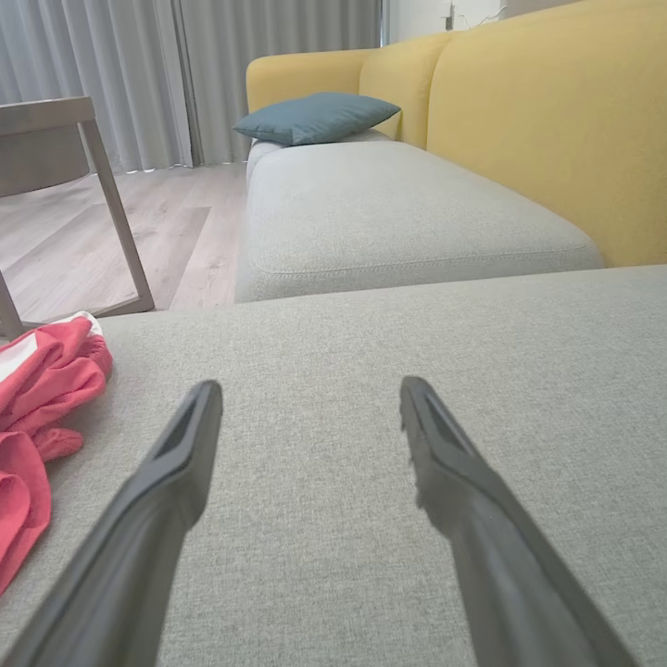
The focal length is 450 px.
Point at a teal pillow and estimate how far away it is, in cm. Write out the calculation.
Pixel: (319, 119)
Opposite edges: (236, 130), (397, 107)
Apparent size = sqrt((397 - 236)**2 + (130 - 107)**2) = 163 px
Physical size ~ 63.4 cm
Depth = focal length * physical size / apparent size = 450 * 63.4 / 163 = 175.0 cm
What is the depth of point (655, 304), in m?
0.39
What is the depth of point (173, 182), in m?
3.01
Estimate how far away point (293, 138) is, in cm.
157.1
